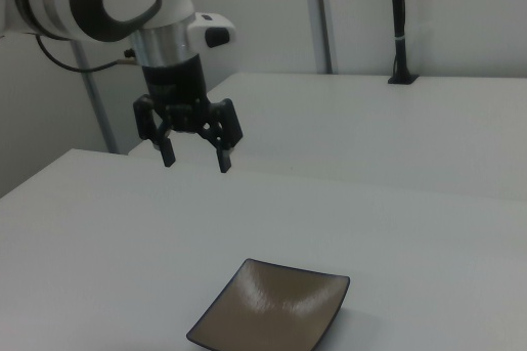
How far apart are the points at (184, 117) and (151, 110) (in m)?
0.06
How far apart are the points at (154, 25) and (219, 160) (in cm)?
20.4
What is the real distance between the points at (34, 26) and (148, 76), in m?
0.14
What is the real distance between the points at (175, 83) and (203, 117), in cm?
6.3
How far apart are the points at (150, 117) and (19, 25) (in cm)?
21.9
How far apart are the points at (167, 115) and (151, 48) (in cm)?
10.7
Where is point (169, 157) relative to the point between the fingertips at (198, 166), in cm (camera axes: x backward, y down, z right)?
-0.8, -1.4, -4.2
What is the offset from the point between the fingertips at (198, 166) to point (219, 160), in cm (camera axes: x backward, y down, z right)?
3.8, -0.6, 3.4
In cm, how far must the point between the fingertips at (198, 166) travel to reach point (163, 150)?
5.3
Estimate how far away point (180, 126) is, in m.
0.84
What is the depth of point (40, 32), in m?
0.71
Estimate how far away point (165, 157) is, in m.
0.89
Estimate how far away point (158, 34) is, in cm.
73.1
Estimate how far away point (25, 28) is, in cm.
70.5
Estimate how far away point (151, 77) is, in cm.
77.6
